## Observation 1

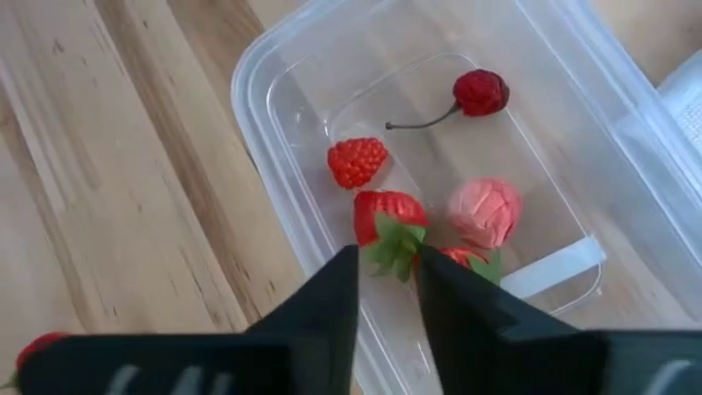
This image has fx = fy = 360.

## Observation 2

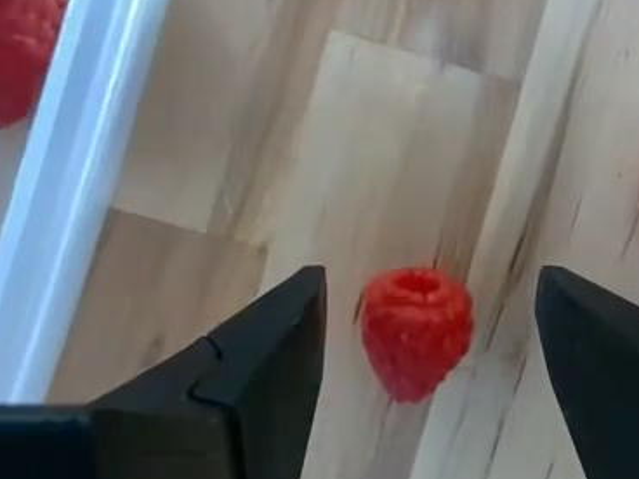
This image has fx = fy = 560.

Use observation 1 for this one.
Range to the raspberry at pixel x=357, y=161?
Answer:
About 16.3 cm.
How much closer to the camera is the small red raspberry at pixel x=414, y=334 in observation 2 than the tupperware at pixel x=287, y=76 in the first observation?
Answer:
3.7 cm.
